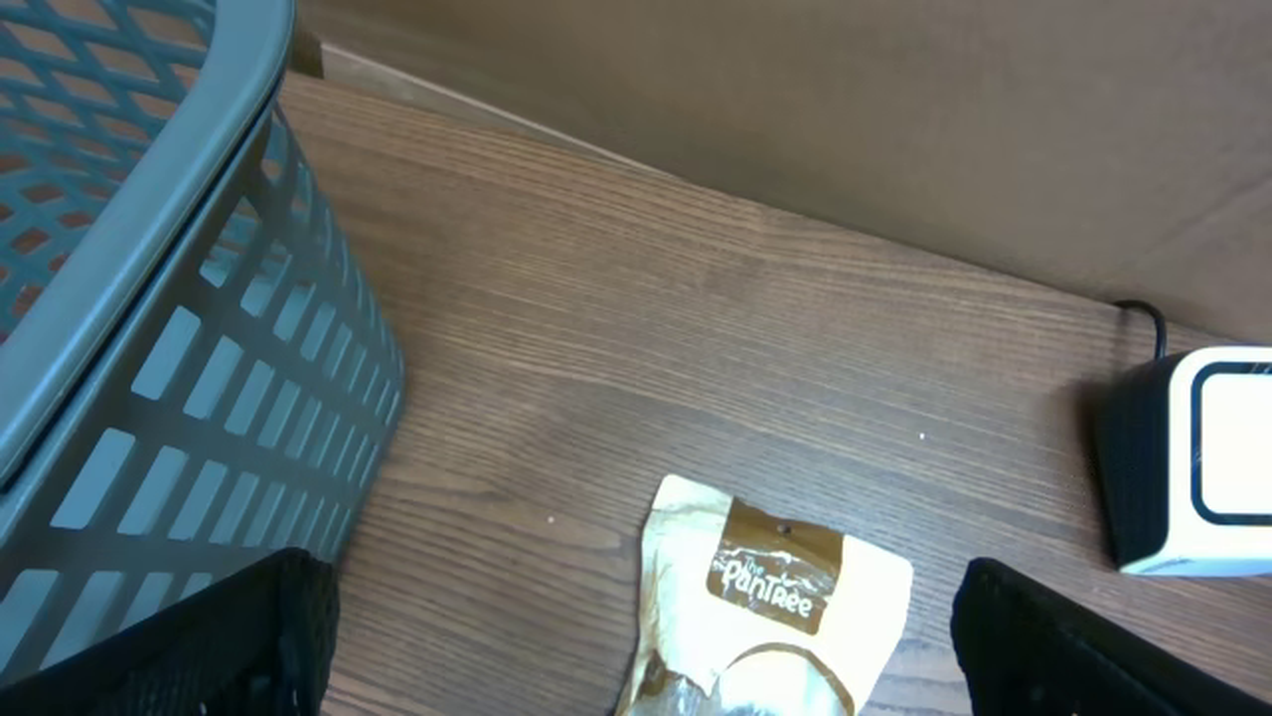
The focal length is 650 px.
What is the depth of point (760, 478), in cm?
40.4
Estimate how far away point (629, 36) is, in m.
0.419
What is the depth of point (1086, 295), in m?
0.452
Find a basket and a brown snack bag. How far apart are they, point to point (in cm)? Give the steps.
Basket: pixel (201, 357), depth ≈ 18.6 cm
Brown snack bag: pixel (776, 597), depth ≈ 35.6 cm
Offset across the image ≈ 24.3 cm
Depth offset = 35.6 − 18.6 = 17.0 cm
Straight-line distance = √(offset across the image² + depth offset²) = √(24.3² + 17.0²) = 29.7 cm
